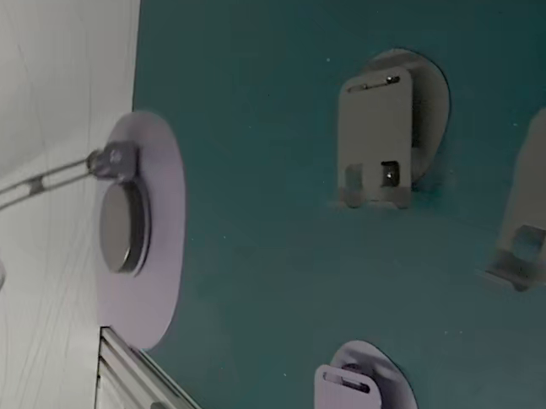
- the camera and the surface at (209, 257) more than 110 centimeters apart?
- No.
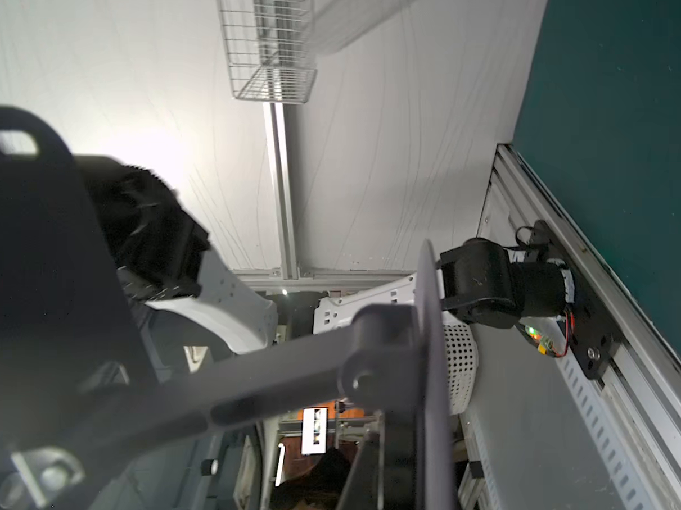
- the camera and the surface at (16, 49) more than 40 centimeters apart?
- Yes.
